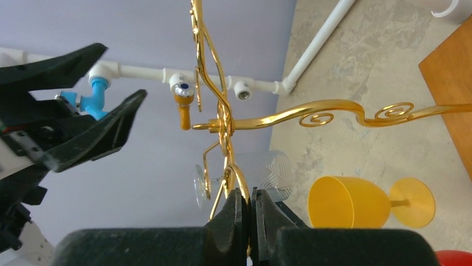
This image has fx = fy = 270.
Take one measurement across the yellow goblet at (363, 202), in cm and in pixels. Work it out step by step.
True span ≈ 18.4 cm
Edges: (307, 202), (434, 202)
Span in pixels = 434 - 307 = 127 px
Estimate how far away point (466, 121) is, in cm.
33.0
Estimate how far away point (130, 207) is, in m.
0.733
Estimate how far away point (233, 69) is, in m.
0.728
